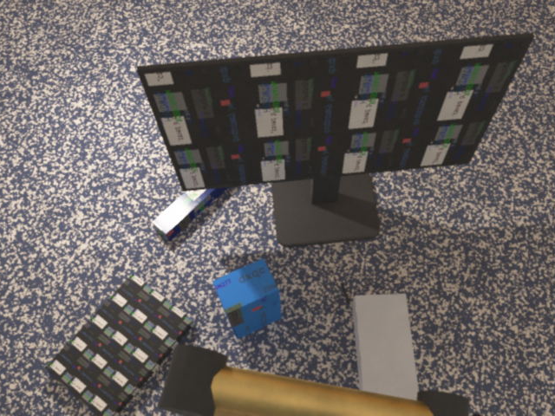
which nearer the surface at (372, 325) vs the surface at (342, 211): the surface at (372, 325)
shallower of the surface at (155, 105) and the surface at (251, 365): the surface at (155, 105)
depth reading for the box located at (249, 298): 0.950 m
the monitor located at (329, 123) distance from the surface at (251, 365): 0.478 m
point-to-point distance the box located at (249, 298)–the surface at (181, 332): 0.202 m
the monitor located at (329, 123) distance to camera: 0.931 m
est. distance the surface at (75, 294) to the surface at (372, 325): 0.590 m
